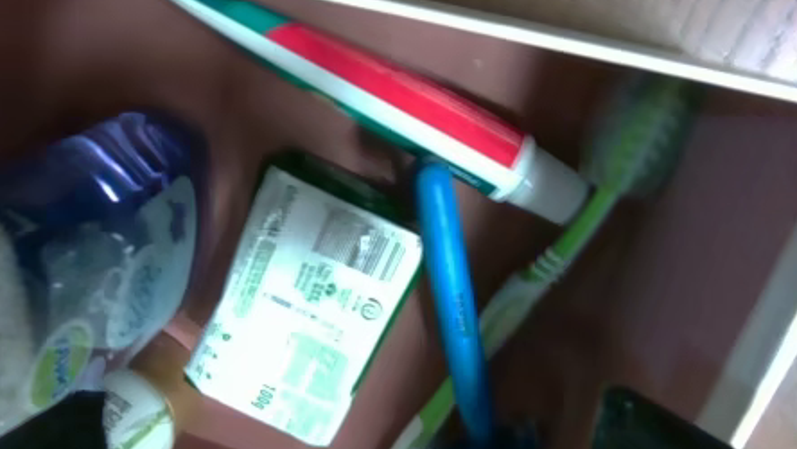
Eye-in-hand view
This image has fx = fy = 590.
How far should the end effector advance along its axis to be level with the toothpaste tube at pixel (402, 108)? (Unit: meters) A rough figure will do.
The toothpaste tube at pixel (402, 108) is 0.08 m ahead.

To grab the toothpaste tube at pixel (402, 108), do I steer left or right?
Right, judging by the image.

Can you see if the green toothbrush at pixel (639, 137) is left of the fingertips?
no

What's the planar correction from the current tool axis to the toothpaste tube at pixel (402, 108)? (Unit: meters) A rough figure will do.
Aligning the claw with the toothpaste tube at pixel (402, 108) in the tool frame takes 0.02 m to the right and 0.03 m up.

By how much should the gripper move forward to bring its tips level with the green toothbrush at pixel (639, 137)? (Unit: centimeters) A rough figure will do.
Approx. 7 cm.

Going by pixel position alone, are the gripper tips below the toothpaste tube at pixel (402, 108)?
Yes.

